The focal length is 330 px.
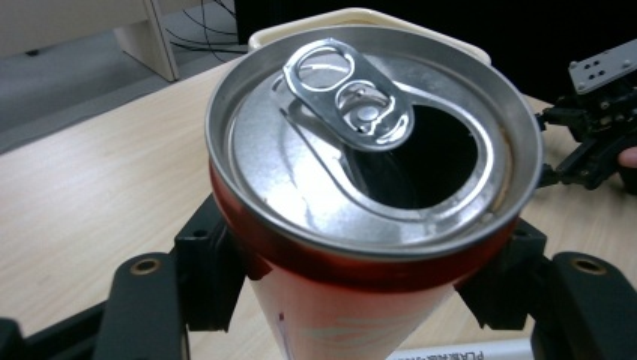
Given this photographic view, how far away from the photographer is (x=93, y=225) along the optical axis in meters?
0.312

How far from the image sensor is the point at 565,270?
6.3 cm

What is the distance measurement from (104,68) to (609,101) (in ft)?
7.309

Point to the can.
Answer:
[368,180]

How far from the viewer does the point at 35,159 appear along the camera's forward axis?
37.3cm

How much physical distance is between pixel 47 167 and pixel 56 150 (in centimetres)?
3.0

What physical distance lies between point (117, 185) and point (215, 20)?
2343mm

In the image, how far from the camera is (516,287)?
0.239ft

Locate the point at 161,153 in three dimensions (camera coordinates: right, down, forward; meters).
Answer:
(-0.188, -0.032, 0.389)

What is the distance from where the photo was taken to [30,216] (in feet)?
1.037

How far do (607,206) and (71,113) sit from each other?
194.3 cm

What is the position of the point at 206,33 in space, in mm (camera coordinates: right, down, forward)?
(-752, -985, 2176)

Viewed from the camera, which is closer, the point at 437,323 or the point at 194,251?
the point at 194,251

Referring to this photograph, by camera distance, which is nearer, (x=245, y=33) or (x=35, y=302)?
(x=35, y=302)

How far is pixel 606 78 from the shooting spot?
11.51 inches

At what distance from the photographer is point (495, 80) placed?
7.9 centimetres

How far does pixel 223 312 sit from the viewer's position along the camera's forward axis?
76mm

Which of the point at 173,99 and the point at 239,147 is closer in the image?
the point at 239,147
